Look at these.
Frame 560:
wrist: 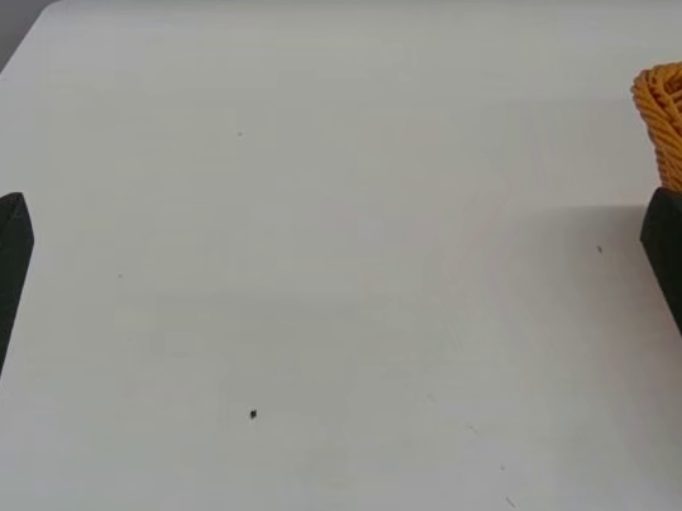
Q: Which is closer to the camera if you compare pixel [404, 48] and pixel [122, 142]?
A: pixel [122, 142]
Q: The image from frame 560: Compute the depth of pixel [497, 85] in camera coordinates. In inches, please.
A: 23.6
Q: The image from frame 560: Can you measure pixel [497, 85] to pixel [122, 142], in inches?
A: 10.7
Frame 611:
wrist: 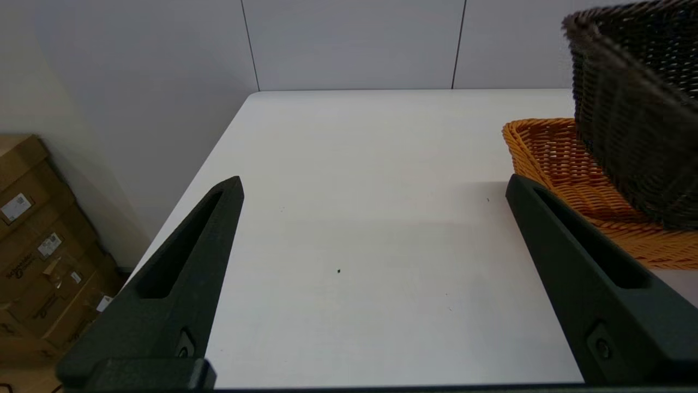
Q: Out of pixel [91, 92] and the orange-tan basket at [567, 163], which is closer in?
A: orange-tan basket at [567, 163]
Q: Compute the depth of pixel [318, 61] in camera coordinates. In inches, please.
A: 27.2
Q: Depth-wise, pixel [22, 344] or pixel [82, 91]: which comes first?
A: pixel [82, 91]
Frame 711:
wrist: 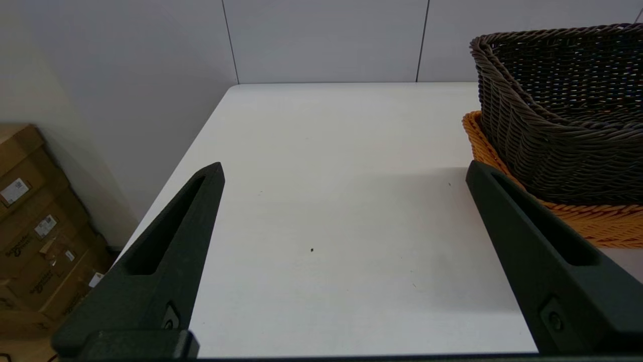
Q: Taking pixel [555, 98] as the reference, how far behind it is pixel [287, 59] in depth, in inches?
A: 10.6
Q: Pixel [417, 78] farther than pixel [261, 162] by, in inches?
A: 8.6
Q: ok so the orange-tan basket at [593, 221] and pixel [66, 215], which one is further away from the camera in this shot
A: pixel [66, 215]
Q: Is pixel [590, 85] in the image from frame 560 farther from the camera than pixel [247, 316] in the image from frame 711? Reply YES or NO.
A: YES
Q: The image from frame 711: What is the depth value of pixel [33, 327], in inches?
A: 37.6
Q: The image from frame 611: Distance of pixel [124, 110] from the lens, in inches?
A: 30.4
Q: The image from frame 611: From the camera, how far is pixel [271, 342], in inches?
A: 12.0
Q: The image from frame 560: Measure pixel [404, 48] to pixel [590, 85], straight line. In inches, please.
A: 5.6
